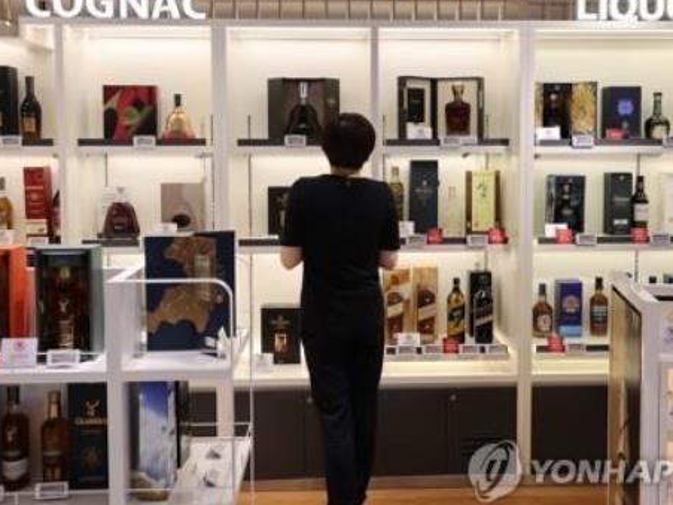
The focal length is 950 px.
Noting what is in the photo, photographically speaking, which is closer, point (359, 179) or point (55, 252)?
point (55, 252)

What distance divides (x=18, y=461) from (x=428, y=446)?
7.84ft

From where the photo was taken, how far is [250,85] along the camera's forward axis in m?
4.84

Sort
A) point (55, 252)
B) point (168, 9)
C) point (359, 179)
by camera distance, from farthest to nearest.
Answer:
1. point (168, 9)
2. point (359, 179)
3. point (55, 252)

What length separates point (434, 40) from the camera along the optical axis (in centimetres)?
483

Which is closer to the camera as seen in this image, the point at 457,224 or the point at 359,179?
the point at 359,179

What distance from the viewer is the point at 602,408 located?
456 centimetres

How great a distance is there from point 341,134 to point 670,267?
2642 mm

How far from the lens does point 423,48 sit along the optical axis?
4.89 meters

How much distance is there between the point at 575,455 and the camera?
15.0ft

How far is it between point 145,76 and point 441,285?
186 centimetres

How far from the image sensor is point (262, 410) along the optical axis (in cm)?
446

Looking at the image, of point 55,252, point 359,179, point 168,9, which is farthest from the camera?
point 168,9

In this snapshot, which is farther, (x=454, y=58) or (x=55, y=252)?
(x=454, y=58)

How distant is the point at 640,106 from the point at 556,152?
64cm

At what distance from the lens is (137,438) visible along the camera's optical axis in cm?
253

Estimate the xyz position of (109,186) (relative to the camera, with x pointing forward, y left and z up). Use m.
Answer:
(4.79, 1.15, 0.33)

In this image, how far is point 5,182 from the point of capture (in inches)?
185

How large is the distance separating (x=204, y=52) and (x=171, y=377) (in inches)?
109

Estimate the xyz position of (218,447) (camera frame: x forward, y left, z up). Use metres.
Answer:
(2.85, 0.35, -0.58)

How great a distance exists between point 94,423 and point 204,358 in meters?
0.34

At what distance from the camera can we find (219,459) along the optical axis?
2.76 m

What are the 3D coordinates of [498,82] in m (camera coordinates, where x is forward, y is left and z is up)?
(4.85, -0.83, 0.87)
